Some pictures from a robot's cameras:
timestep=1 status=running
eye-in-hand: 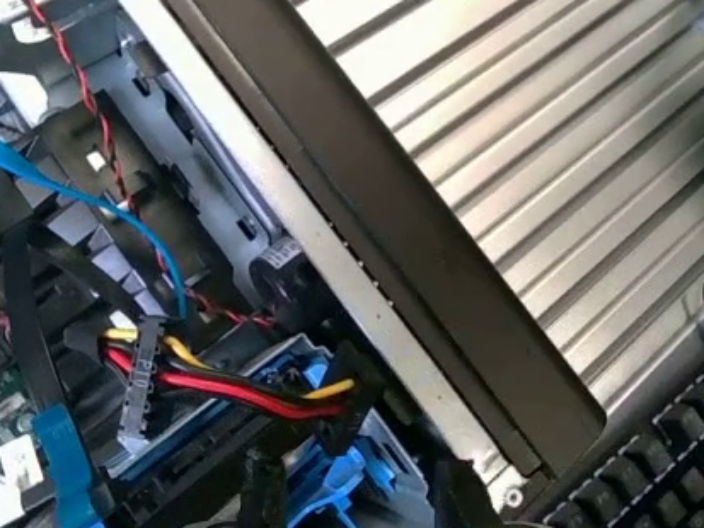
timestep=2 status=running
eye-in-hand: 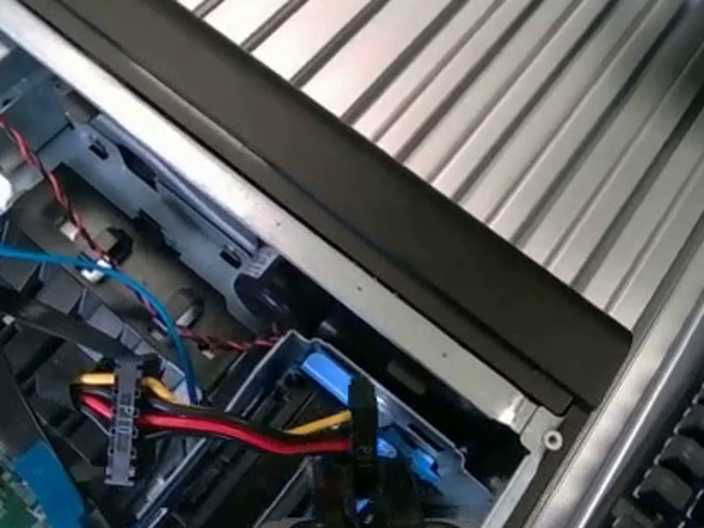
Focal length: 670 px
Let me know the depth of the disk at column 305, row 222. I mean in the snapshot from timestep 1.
around 18.8 cm
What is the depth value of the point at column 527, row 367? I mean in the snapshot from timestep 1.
around 19.8 cm
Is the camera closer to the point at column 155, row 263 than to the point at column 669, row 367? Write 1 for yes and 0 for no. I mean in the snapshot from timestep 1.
1
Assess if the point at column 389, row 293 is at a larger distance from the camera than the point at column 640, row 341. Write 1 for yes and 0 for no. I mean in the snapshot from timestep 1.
0
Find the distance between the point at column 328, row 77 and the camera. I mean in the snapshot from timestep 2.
around 40.8 cm
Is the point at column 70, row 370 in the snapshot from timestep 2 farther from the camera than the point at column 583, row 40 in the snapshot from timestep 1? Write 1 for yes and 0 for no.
0
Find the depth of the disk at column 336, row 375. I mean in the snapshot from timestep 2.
around 18.1 cm
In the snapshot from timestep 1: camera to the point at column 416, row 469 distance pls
around 19.7 cm
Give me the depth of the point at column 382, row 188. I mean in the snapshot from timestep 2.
around 19.1 cm
